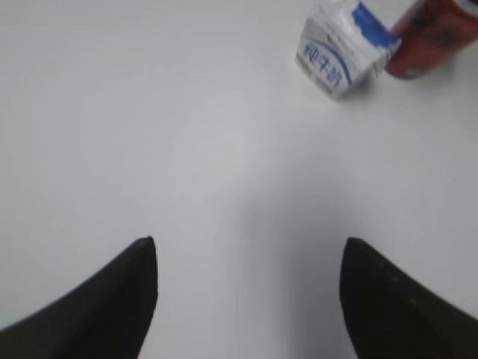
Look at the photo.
- the can at (x=437, y=28) fingertip range (m): 0.24
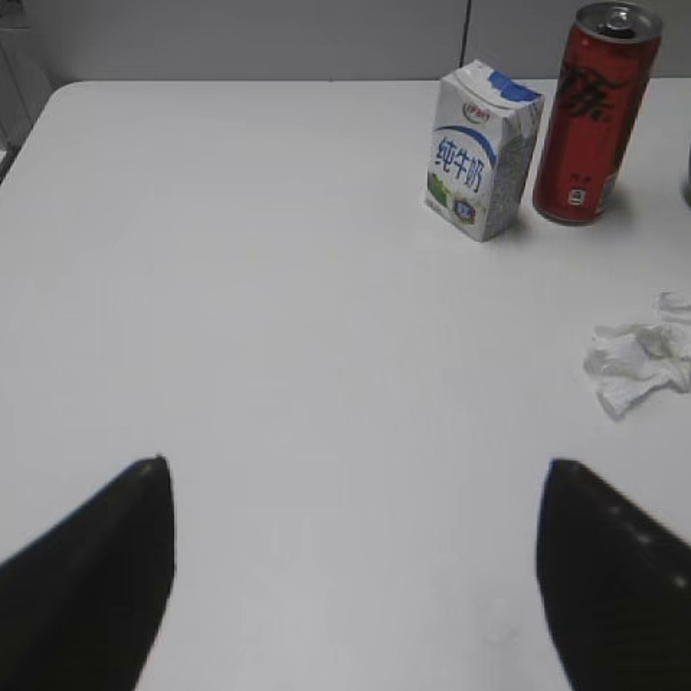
- the can at (x=615, y=36) fingertip range (m): 0.41
